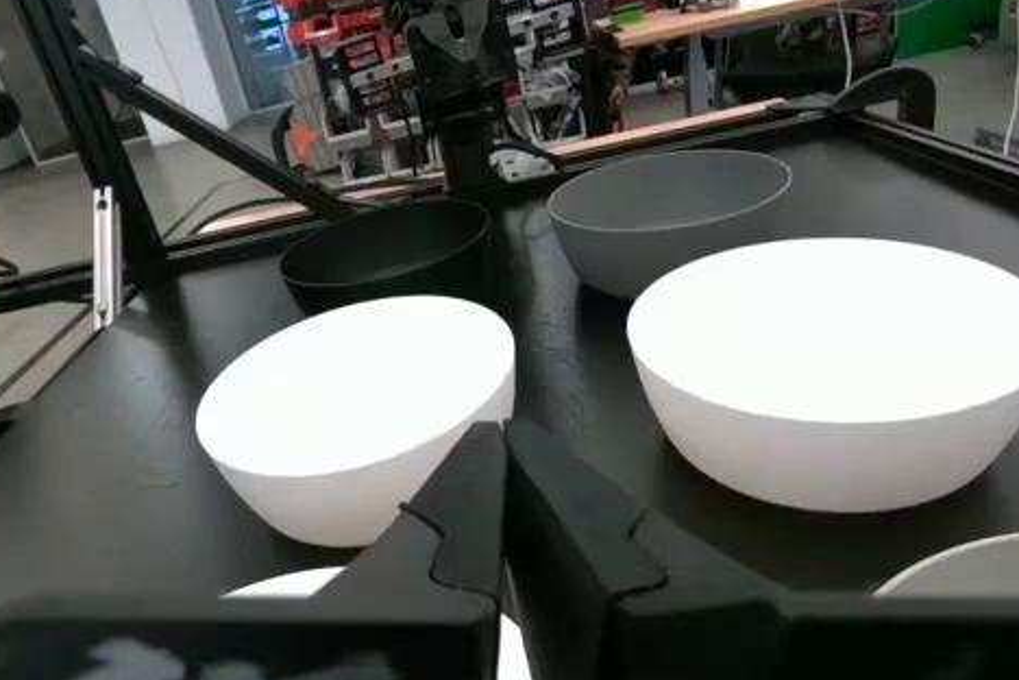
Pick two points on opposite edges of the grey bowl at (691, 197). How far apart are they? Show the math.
Actual size ≈ 16.3 cm
Edge pixels: (564, 254), (781, 163)
Size in pixels = sqrt((781 - 564)^2 + (254 - 163)^2) = 235 px
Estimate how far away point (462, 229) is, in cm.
57.0
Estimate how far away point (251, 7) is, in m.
4.832
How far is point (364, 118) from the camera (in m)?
2.440
